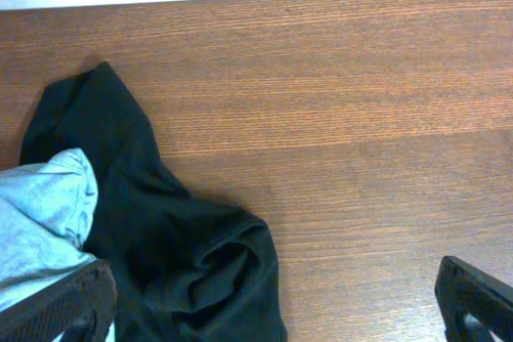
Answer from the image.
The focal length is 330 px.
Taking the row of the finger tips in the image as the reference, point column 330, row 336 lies below it.
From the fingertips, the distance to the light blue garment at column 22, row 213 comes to 0.238 m.
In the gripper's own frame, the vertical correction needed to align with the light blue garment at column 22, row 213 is 0.071 m down.
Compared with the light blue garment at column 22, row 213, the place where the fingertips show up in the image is lower.
